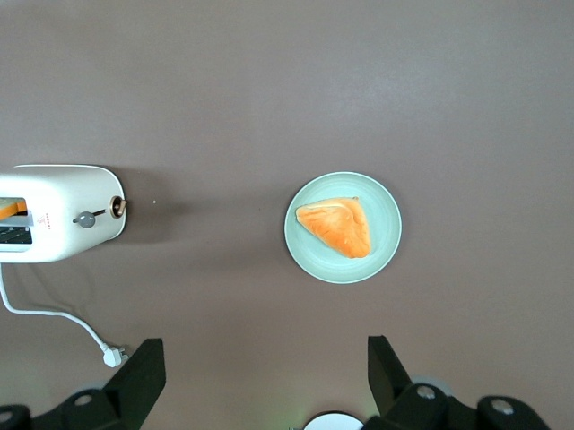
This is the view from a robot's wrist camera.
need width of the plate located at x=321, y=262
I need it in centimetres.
~20.1 cm.
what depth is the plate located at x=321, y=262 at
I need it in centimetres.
~62.2 cm.
